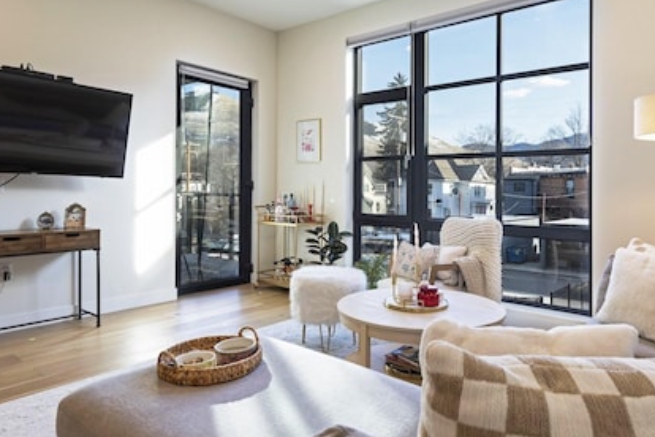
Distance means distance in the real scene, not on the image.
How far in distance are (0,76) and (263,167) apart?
268cm

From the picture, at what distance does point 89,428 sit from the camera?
1357 mm

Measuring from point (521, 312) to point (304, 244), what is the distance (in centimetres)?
250

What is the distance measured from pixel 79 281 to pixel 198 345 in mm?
2828

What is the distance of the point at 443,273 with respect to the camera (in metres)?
3.34

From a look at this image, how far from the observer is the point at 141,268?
15.1 feet

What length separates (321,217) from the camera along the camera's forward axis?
5220mm

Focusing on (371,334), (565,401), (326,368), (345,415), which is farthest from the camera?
(371,334)

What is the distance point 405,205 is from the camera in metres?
4.69

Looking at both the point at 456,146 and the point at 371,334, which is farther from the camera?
the point at 456,146

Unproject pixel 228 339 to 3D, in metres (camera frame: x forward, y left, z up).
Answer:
(1.85, 0.36, -0.45)

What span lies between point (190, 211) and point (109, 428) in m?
3.95

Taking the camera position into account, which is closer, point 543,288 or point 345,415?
point 345,415

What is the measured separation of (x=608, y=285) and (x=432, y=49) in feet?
9.24

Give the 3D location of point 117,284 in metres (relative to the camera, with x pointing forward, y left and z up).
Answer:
(4.46, 1.85, -0.57)

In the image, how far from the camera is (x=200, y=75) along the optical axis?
507 centimetres

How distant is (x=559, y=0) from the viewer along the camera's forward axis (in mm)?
3596

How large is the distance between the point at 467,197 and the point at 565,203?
852 mm

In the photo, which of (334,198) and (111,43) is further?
(334,198)

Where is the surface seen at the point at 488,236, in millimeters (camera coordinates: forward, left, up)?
(3484, -1197, -131)

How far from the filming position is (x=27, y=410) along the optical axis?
2542 millimetres

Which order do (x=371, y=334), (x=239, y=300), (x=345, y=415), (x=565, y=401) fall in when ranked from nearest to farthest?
(x=565, y=401) < (x=345, y=415) < (x=371, y=334) < (x=239, y=300)

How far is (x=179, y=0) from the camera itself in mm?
4726
